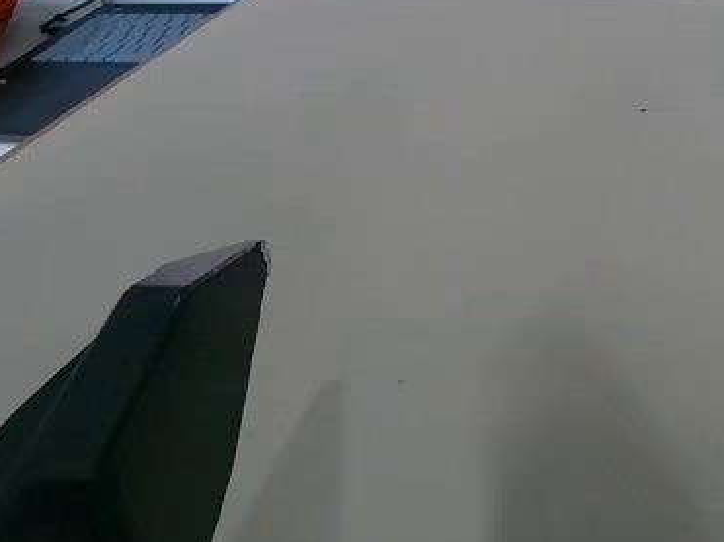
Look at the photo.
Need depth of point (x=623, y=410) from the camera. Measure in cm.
12.4 cm

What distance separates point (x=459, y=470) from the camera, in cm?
12.1 cm

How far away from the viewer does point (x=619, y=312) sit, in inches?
5.5 in

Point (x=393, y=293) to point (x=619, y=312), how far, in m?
0.044 m

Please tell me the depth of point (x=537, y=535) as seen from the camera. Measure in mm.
111 mm

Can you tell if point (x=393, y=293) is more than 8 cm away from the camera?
yes

